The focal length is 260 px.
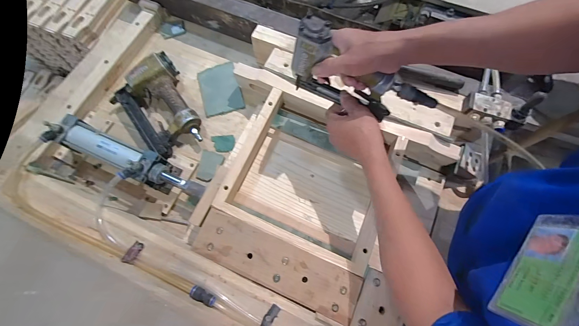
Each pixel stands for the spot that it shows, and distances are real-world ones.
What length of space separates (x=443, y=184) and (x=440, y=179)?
0.012 m

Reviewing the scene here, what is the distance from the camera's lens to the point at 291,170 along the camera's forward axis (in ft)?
1.798

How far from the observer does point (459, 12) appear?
22.01 inches

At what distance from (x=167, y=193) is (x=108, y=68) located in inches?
13.15

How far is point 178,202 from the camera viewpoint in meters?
0.541

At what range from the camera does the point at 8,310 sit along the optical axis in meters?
0.334

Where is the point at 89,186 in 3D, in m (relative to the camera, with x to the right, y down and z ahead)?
(-0.420, 0.050, 0.552)

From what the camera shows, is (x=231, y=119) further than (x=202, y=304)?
Yes

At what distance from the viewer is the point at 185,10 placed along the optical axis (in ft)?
2.137

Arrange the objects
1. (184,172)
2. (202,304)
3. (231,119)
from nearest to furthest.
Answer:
1. (202,304)
2. (184,172)
3. (231,119)

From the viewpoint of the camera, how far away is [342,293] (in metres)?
0.420

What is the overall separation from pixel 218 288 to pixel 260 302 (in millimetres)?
69

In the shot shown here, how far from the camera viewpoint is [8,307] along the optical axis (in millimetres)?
335

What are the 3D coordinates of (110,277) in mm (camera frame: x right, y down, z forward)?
(-243, 155, 356)

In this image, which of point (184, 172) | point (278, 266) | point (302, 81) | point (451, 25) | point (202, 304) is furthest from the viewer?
point (184, 172)

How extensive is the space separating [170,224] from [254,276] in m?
0.214

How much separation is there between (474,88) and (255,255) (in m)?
0.530

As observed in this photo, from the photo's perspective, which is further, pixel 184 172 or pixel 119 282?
pixel 184 172

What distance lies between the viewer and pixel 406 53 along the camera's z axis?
0.368 meters

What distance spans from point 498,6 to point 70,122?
35.31 inches

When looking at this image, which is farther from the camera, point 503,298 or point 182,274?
point 182,274

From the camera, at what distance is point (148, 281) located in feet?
1.272

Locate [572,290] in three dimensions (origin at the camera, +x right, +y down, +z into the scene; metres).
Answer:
(0.195, 0.088, 0.181)
